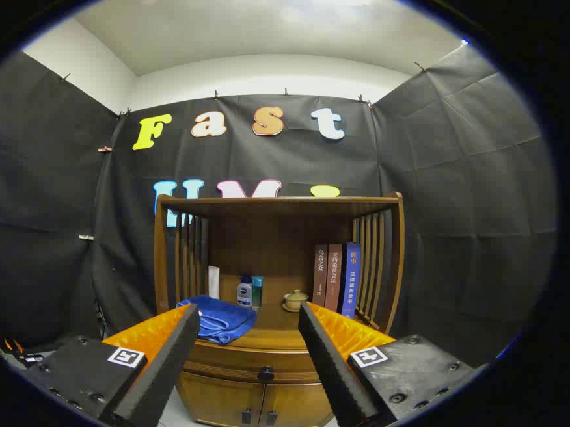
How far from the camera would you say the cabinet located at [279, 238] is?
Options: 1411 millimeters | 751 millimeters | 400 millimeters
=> 751 millimeters
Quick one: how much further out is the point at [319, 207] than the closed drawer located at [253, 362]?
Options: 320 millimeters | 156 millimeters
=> 156 millimeters
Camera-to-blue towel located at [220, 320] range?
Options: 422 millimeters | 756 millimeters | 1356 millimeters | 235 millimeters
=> 422 millimeters
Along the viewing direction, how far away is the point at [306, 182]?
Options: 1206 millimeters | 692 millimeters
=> 1206 millimeters
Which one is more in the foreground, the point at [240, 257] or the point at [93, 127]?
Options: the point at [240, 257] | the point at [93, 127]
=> the point at [240, 257]
